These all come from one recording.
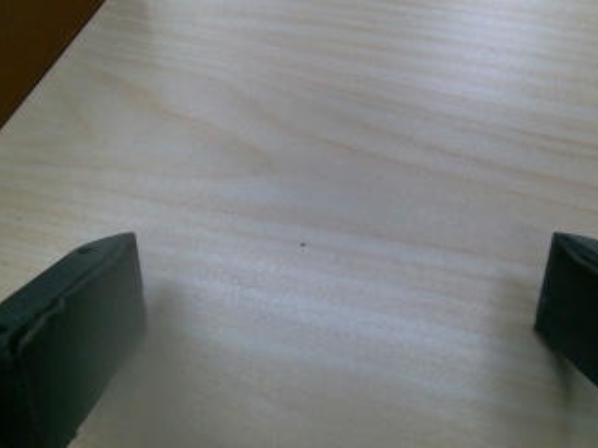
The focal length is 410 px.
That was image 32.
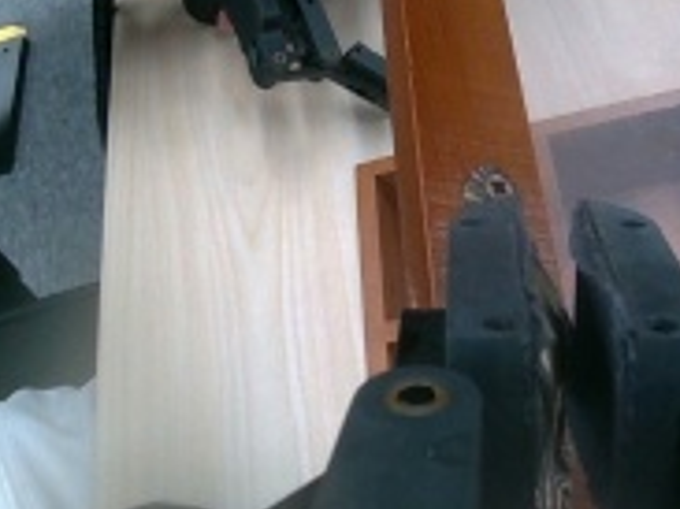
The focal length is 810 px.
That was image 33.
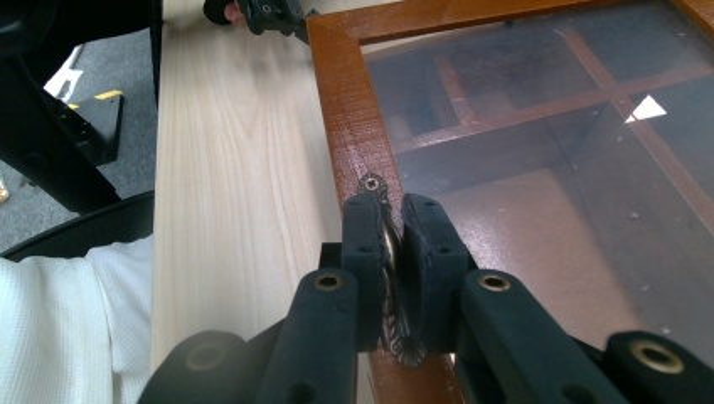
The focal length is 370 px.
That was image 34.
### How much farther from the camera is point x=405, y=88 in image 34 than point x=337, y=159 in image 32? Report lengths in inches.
2.2

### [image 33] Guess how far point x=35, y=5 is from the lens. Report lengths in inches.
64.8

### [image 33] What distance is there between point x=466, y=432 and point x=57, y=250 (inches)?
52.7

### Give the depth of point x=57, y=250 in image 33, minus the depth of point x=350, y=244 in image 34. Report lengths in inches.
49.1

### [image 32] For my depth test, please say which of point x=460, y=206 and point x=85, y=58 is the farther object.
point x=85, y=58

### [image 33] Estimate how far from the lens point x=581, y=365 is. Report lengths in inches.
3.6

